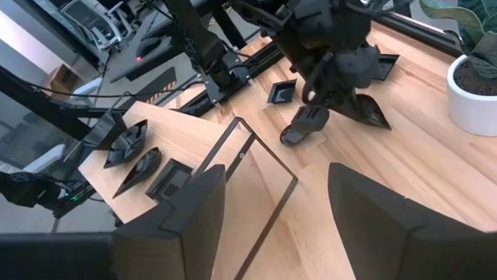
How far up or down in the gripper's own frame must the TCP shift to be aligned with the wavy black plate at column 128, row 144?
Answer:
5.7 inches down
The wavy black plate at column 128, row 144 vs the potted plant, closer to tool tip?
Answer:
Nearer: the potted plant
